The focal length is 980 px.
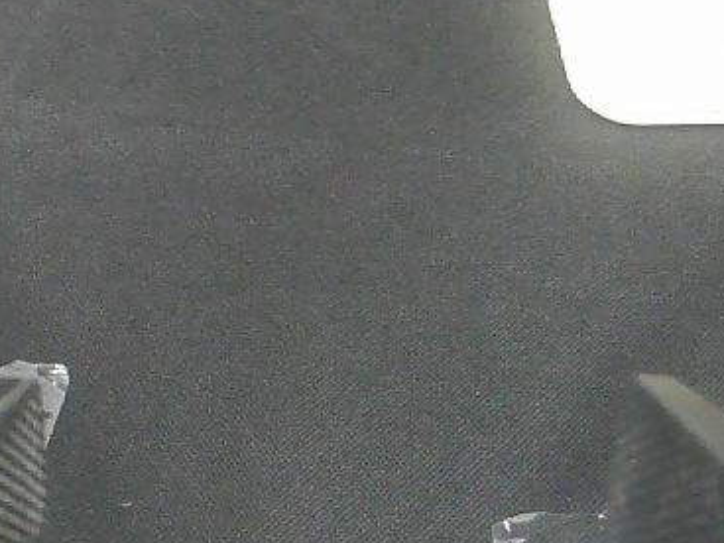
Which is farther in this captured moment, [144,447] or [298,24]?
[298,24]

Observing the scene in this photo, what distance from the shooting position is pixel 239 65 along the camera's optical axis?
50.9 centimetres

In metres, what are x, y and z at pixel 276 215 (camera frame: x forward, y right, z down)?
(0.454, -0.040, -0.026)

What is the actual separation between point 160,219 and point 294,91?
0.10 metres

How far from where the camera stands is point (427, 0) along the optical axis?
0.55 metres

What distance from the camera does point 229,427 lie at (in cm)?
39.3

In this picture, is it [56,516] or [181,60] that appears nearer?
[56,516]

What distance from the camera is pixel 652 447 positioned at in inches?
4.31

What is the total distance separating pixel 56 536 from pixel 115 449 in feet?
0.12

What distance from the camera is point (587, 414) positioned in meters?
0.40

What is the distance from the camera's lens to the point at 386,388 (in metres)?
0.41

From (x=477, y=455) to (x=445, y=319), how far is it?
62 millimetres

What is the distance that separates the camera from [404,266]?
441 millimetres

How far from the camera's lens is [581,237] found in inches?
17.91

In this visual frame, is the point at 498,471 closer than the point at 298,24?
Yes

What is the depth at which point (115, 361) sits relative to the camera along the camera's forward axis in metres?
0.41

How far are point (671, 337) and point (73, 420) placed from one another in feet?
0.82

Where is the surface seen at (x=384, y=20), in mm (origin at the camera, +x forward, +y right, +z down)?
(535, 13, -138)

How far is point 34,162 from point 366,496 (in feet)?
0.74

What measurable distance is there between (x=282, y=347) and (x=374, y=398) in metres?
0.04

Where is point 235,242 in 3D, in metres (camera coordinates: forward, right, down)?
(0.444, -0.058, -0.013)
